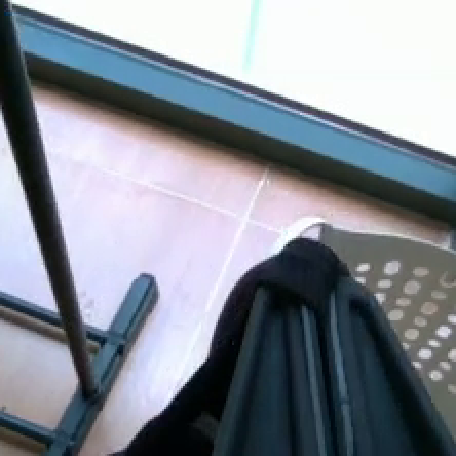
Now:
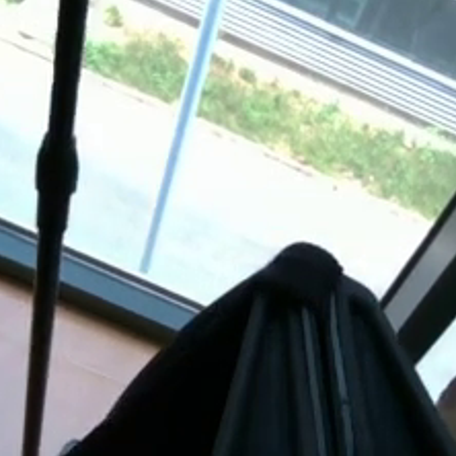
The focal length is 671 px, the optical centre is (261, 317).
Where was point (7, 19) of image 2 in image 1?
out of view
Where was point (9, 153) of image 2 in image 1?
out of view
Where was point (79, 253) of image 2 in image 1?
[141, 49]
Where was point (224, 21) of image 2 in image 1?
out of view
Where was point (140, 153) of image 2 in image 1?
out of view
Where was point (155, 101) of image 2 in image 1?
out of view
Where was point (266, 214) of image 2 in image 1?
out of view
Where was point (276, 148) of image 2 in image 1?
out of view
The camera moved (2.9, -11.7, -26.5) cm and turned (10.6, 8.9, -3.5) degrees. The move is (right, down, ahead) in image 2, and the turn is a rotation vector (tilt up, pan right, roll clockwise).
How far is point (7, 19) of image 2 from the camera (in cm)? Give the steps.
Same point in image 1: out of view, so can't triangulate
Depth ≈ 107.4 cm
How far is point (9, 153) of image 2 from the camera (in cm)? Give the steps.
Same point in image 1: out of view, so can't triangulate
Depth ≈ 126.4 cm
